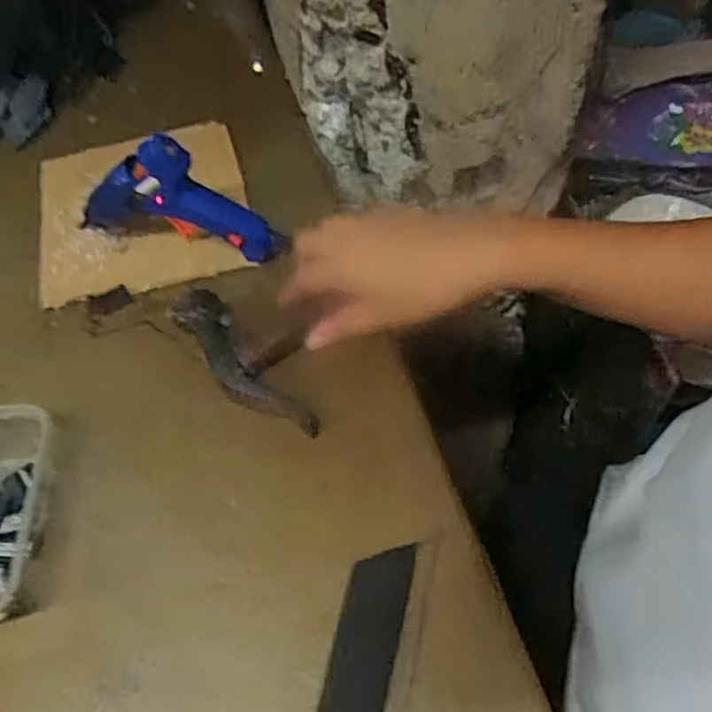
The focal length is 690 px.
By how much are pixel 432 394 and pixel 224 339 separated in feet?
1.56

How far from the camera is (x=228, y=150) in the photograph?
1.841ft

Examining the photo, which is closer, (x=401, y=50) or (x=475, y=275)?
(x=475, y=275)

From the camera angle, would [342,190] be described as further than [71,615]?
Yes

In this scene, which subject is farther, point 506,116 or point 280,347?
point 506,116

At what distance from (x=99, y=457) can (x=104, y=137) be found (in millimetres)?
338

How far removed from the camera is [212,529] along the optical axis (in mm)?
386

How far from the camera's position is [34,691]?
340mm

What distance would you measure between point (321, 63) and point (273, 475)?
312 mm

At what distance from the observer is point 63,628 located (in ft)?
1.17

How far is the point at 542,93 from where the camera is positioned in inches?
20.73

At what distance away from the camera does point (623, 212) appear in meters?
0.75

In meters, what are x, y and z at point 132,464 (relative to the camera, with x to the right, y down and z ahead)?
(-0.133, 0.065, 0.412)

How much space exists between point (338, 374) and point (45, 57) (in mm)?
420

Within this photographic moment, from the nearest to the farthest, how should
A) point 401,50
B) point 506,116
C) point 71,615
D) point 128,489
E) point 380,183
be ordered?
point 71,615 < point 128,489 < point 401,50 < point 506,116 < point 380,183

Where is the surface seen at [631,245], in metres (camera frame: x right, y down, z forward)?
(0.158, -0.063, 0.397)

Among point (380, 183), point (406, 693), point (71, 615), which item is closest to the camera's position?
point (406, 693)

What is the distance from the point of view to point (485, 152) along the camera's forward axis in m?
0.56

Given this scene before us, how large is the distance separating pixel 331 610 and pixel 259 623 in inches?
1.44

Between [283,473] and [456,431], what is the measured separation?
0.52 meters

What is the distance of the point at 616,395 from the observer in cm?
80.6

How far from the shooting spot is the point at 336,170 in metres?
0.61

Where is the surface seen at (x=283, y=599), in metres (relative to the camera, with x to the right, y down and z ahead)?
(-0.037, 0.124, 0.355)
